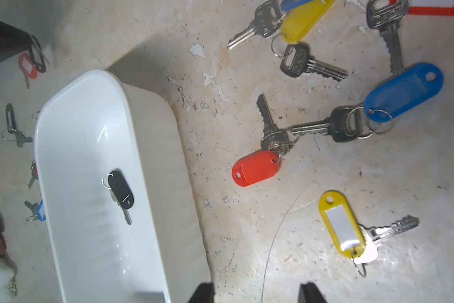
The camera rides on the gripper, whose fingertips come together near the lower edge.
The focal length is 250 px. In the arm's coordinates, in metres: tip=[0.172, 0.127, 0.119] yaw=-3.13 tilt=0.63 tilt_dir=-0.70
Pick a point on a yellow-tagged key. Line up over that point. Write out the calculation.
Yellow-tagged key: at (334, 210)
Spot straight below the gripper: (316, 218)
Error right in the image ≈ 0.014 m
Error up in the image ≈ 0.009 m
Image right, in the arm's axes = (cos(yaw), sin(yaw)) = (cos(-3.13), sin(-3.13)) = (-1.000, -0.012)
Image up, in the arm's axes = (-sin(yaw), cos(yaw)) = (0.012, -1.000)
Move = error right × image right + error up × image up = 0.014 × (-1.000, -0.012) + 0.009 × (0.012, -1.000) = (-0.014, -0.009) m
Target = tip + move = (0.172, 0.127) + (-0.014, -0.009) = (0.158, 0.118) m
Length of the move = √((-0.014)² + (-0.009)²) = 0.017 m
Lined up before the move (within 0.02 m)? 0.017 < 0.02, so yes
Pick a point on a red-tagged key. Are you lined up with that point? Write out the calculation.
Red-tagged key: at (256, 167)
Spot straight below the gripper: (316, 218)
Error right in the image ≈ -0.052 m
Error up in the image ≈ 0.036 m
Image right, in the arm's axes = (cos(yaw), sin(yaw)) = (cos(-3.13), sin(-3.13)) = (-1.000, -0.012)
Image up, in the arm's axes = (-sin(yaw), cos(yaw)) = (0.012, -1.000)
Move = error right × image right + error up × image up = -0.052 × (-1.000, -0.012) + 0.036 × (0.012, -1.000) = (0.052, -0.035) m
Target = tip + move = (0.172, 0.127) + (0.052, -0.035) = (0.224, 0.092) m
Length of the move = √(0.052² + (-0.035)²) = 0.063 m
Lined up (within 0.02 m)? 0.063 ≥ 0.02, so no
